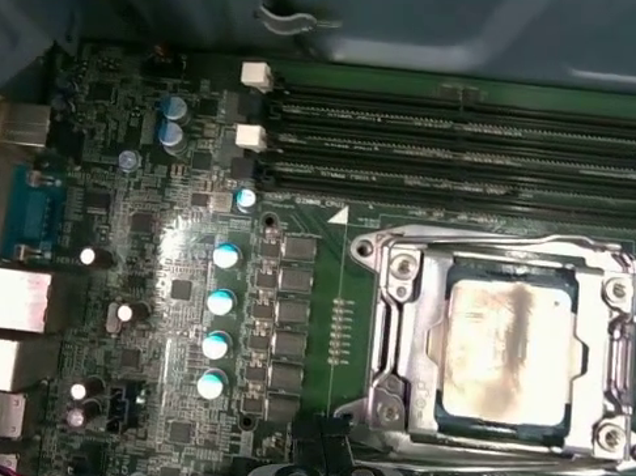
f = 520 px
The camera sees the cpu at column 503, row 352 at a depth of 16.6 cm.
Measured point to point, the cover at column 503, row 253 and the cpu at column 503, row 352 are 3.2 cm apart.
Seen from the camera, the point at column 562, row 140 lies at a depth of 18.0 cm.
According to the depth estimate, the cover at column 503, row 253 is 17.3 cm from the camera.
